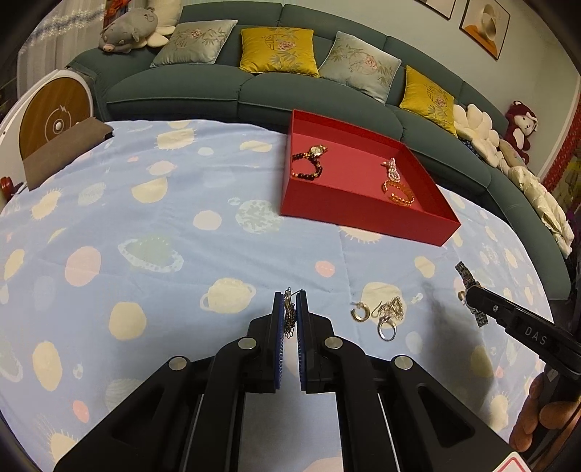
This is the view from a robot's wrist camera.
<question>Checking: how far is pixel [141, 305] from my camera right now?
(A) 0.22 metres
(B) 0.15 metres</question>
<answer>B</answer>
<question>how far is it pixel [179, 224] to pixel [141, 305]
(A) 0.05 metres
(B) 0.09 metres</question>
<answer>B</answer>
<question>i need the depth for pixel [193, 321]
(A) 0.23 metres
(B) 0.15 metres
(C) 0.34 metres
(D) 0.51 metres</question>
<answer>B</answer>
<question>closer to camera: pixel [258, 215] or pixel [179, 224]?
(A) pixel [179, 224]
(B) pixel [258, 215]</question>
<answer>A</answer>
